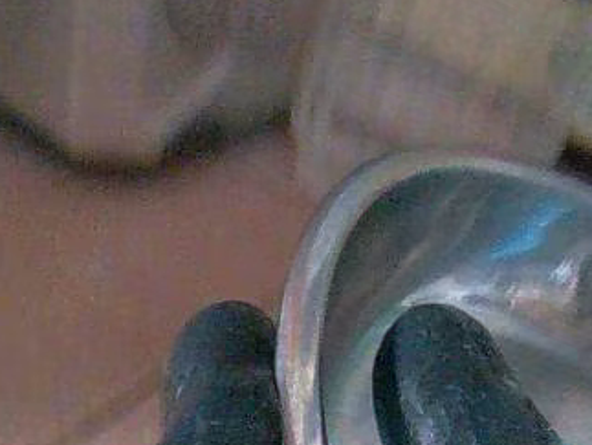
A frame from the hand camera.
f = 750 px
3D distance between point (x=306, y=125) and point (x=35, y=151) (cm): 8
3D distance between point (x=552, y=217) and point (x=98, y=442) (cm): 11
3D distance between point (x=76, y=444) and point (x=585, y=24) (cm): 18
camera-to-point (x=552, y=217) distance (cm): 16
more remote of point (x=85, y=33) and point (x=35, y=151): point (x=35, y=151)
